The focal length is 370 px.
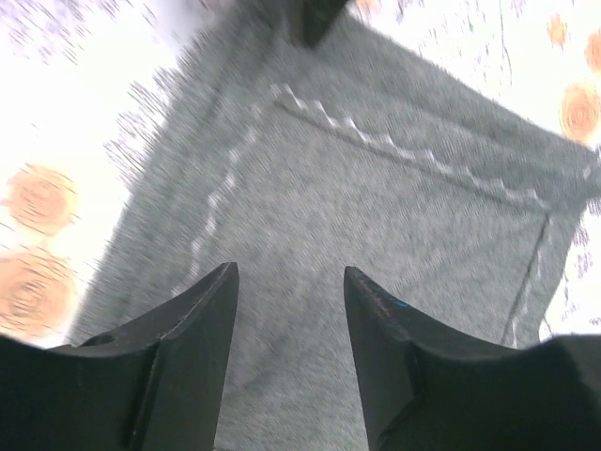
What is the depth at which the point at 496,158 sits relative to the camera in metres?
0.21

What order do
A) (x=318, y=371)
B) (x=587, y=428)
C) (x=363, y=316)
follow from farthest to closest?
(x=318, y=371), (x=363, y=316), (x=587, y=428)

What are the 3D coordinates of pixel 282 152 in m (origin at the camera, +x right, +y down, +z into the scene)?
(-0.005, -0.038, 0.183)

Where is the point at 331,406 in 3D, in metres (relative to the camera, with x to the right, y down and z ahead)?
(0.020, 0.093, 0.193)

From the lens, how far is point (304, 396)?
189 millimetres

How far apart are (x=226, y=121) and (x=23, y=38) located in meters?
0.09

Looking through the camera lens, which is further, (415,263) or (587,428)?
(415,263)

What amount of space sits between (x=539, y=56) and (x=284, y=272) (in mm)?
207

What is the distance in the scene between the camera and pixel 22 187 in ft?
0.51

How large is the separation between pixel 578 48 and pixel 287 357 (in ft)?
0.86

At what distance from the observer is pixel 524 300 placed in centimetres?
23.1

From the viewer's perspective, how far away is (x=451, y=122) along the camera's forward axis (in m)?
0.20

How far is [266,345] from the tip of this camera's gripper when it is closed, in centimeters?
5.3

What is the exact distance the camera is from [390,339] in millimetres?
78

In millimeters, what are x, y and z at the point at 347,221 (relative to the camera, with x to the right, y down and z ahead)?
(28, -4, 190)

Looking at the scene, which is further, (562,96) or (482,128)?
(562,96)

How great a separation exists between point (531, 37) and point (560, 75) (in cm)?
3.2

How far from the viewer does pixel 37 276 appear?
0.516 ft

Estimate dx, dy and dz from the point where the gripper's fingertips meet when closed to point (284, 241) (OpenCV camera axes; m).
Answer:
(-0.003, -0.011, 0.035)

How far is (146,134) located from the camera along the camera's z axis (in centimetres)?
16.6

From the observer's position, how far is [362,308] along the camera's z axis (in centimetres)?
10.9

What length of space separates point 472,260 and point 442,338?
0.16 meters

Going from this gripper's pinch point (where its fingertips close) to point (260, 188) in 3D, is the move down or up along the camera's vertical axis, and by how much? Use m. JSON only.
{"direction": "up", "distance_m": 0.038}

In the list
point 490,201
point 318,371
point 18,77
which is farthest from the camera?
point 490,201

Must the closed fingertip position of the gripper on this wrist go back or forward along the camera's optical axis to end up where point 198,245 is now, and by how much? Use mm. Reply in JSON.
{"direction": "forward", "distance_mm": 25}

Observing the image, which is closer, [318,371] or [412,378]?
[412,378]
